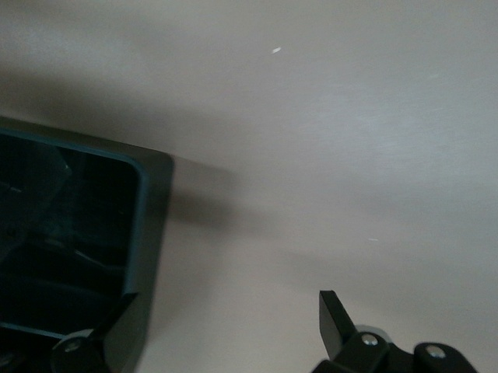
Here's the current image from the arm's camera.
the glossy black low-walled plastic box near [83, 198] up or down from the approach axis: up
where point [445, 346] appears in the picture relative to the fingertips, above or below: below
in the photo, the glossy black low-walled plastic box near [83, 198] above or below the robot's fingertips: above
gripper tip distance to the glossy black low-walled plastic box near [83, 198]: 0.19 m
